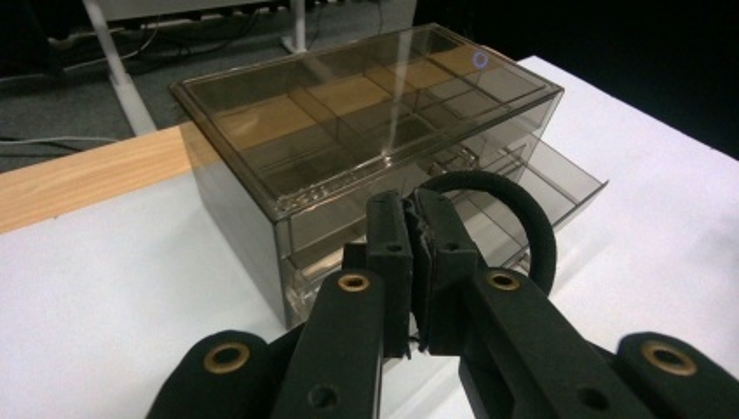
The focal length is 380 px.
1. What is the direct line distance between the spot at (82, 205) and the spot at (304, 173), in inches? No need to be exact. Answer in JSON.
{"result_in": 9}
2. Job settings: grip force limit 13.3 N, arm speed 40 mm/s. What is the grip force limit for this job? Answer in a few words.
13.3 N
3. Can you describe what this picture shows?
A black gripper holds a dark loop in front of a smoky see-through drawer box on a white surface, with one drawer partly open.
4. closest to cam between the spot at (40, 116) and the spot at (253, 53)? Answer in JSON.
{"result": "spot at (40, 116)"}
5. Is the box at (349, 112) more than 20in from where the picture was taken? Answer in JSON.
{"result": false}
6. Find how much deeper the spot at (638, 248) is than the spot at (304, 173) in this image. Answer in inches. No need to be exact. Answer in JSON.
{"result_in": 5}
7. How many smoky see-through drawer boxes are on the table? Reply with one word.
One
